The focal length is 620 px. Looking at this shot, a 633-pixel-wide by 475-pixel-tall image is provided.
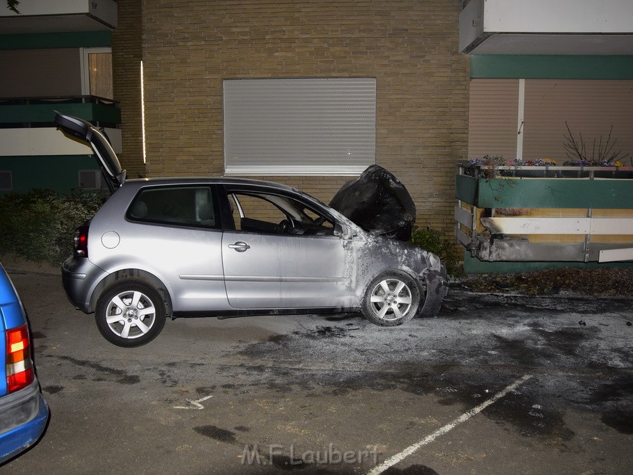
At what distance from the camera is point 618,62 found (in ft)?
38.5

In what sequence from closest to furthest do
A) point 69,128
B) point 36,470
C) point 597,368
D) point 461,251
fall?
point 36,470, point 597,368, point 69,128, point 461,251

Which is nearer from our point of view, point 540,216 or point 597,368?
point 597,368

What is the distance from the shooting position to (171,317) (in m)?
6.86

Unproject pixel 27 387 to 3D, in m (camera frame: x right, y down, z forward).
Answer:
(-1.66, 0.86, 3.54)

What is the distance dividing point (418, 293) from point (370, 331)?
0.74m

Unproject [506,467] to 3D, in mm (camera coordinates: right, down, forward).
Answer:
(1278, 1539, 4165)

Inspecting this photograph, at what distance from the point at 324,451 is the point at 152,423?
1396 millimetres

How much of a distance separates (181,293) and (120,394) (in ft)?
4.94

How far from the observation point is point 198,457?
4.25 m

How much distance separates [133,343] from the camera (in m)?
6.55

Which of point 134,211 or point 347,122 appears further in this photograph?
point 347,122

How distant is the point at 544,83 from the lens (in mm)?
11855

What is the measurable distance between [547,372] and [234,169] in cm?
770

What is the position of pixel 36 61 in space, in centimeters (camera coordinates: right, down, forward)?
(-733, -460, 1613)

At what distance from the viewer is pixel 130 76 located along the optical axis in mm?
15830

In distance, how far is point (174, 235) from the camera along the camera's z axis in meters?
6.58

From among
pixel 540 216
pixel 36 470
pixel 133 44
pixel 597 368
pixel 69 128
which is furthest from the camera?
pixel 133 44

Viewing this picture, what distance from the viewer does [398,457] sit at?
4.29 meters

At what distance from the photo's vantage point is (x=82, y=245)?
21.4 ft

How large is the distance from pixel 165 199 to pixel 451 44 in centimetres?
714

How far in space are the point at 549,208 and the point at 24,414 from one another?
8439 millimetres

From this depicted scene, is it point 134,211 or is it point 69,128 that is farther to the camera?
point 69,128
